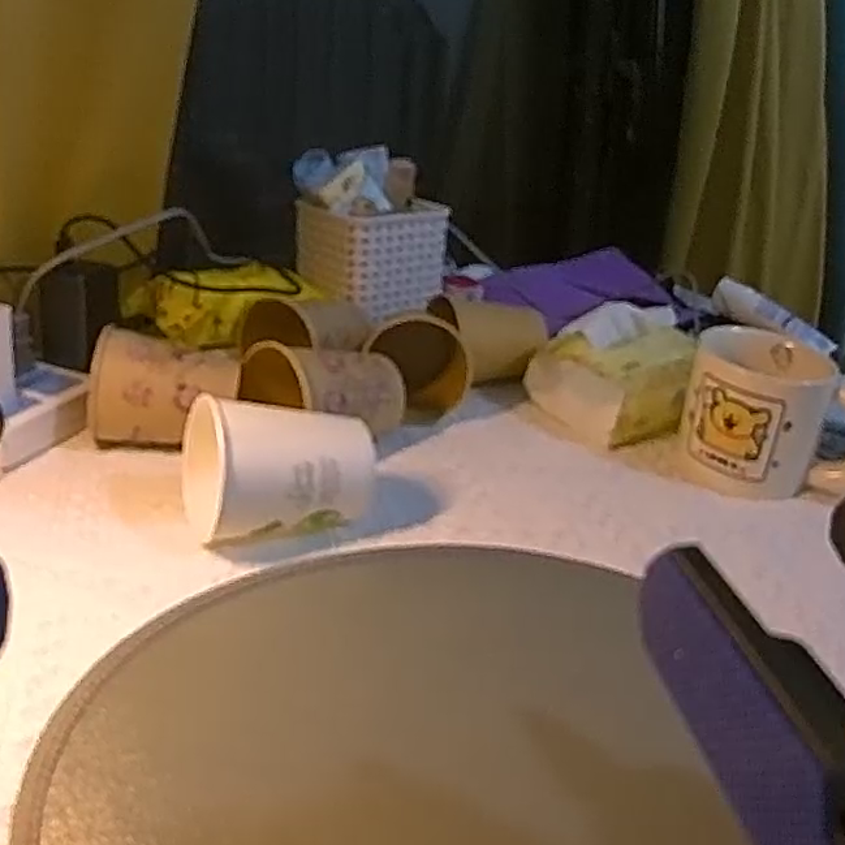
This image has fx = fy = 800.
After spinning the image half a turn, is the white paper cup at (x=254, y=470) on the right-hand side? Answer in JSON.
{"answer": "yes"}
Suppose you stand behind the camera facing the same way. Which shoulder, right or left, is the white paper cup closer to? Answer in JSON.
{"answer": "left"}
